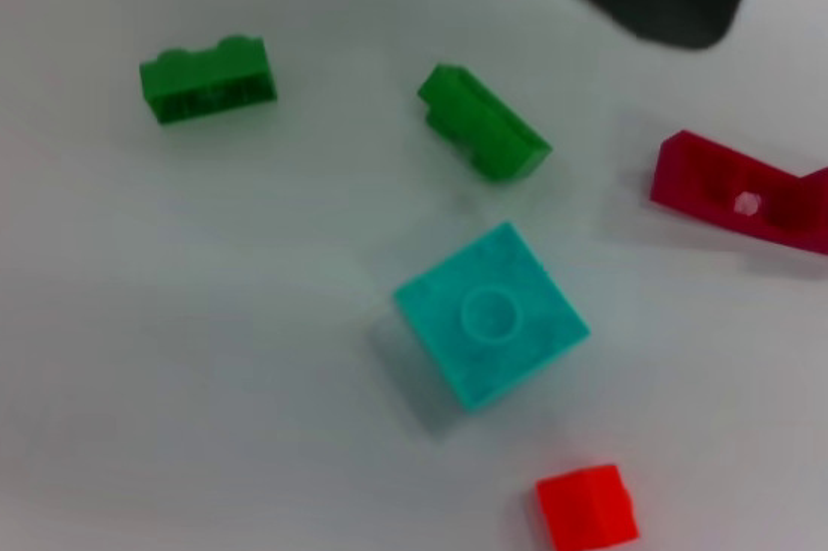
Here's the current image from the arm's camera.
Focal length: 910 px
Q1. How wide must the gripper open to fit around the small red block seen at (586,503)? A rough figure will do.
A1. roughly 2 centimetres

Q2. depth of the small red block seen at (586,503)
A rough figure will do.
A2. roughly 19 centimetres

